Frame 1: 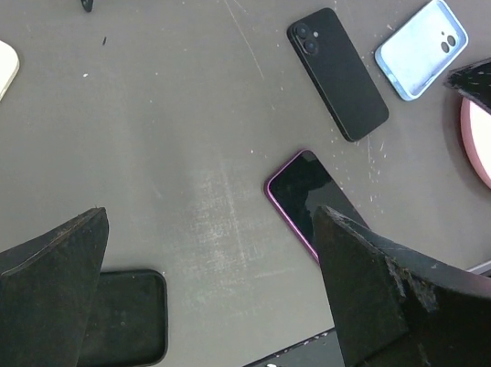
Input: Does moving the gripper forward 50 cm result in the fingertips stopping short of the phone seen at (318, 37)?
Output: no
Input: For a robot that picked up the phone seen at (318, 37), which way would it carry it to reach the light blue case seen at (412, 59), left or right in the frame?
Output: right
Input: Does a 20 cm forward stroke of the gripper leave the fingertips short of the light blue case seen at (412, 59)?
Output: yes
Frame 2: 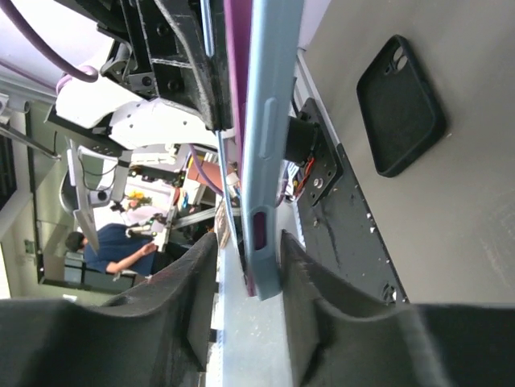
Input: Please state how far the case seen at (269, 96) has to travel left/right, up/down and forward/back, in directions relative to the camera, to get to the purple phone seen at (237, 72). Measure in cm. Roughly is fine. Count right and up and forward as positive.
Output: -1, 1, 1
